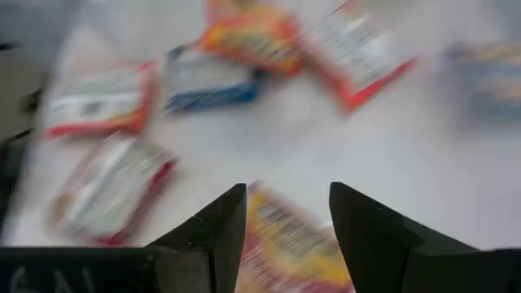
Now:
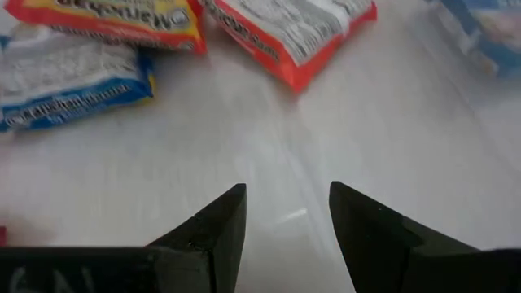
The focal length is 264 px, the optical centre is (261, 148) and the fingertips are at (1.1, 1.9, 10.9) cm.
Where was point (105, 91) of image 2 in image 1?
[228, 93]
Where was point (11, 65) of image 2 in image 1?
[179, 70]
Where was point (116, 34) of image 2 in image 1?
[245, 60]
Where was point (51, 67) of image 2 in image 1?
[201, 74]
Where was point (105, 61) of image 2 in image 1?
[232, 74]
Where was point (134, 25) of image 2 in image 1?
[258, 56]
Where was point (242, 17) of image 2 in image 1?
[324, 58]
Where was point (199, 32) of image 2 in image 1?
[293, 63]
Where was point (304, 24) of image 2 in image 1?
[364, 66]
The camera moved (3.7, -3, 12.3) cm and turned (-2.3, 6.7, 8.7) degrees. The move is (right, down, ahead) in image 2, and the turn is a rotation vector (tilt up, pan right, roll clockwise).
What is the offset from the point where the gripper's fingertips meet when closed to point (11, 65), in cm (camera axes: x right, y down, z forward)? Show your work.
Same point in image 1: (179, 70)
Lens distortion: small
Without the rotation = (179, 70) rotated by (2.3, -6.7, -8.7) degrees = (130, 71)
Disparity in x = 130 - 11 = 119 px
Pixels from centre = 130 - 261 = -131 px
Depth = (focal length * move right - pixels from centre * move ahead) / disparity = (264 * 3.7 - (-131) * 12.3) / 119 = (976.8 - (-1611.3)) / 119 = 2588.1 / 119 = 21.7 cm
Right of the camera: about -20.7 cm
Down from the camera: about -6.9 cm
From the fingertips = (right, down, depth) - fingertips = (-20.7, -6.9, 21.7) - (1.1, 1.9, 10.9) = (-21.8, -8.8, 10.8) cm
Between the fingers? no
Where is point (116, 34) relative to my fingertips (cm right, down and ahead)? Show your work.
Same point in image 1: (245, 60)
Lens distortion: small
Without the rotation = (245, 60) rotated by (2.3, -6.7, -8.7) degrees = (199, 52)
Disparity in x = 199 - 116 = 83 px
Pixels from centre = 199 - 261 = -62 px
Depth = (focal length * move right - pixels from centre * move ahead) / disparity = (264 * 3.7 - (-62) * 12.3) / 83 = (976.8 - (-762.6)) / 83 = 1739.4 / 83 = 21.0 cm
Right of the camera: about -11.7 cm
Down from the camera: about -9.2 cm
From the fingertips = (right, down, depth) - fingertips = (-11.7, -9.2, 21.0) - (1.1, 1.9, 10.9) = (-12.8, -11.1, 10.1) cm
Between the fingers? no
